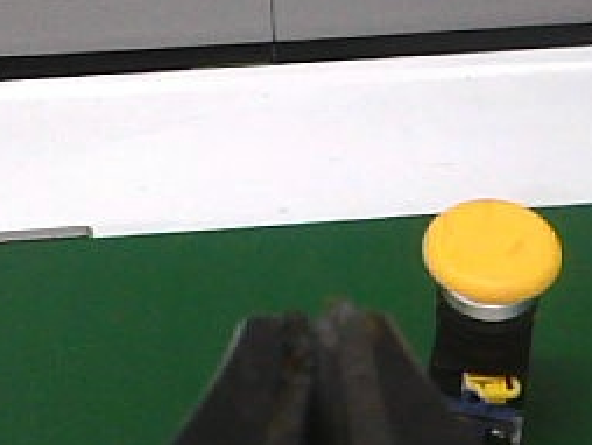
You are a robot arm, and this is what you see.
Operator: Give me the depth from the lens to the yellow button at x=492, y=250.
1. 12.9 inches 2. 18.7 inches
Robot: 1
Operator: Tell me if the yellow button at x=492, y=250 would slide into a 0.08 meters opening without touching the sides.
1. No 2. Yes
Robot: 2
